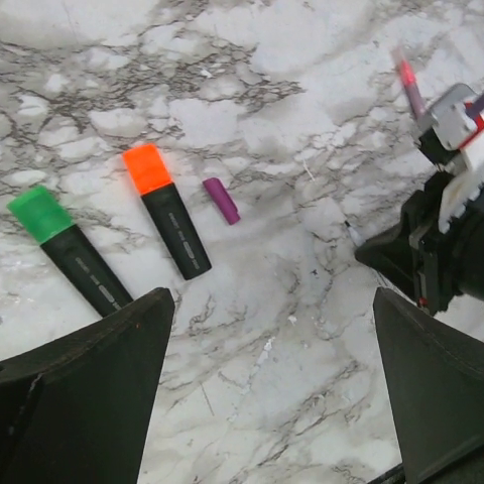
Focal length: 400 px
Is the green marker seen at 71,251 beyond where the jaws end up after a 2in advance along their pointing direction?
Yes.
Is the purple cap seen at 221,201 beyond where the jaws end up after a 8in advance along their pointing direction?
No.
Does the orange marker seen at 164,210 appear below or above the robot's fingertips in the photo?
Above.
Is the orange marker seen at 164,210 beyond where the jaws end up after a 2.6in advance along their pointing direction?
Yes.
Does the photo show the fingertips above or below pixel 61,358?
Above.
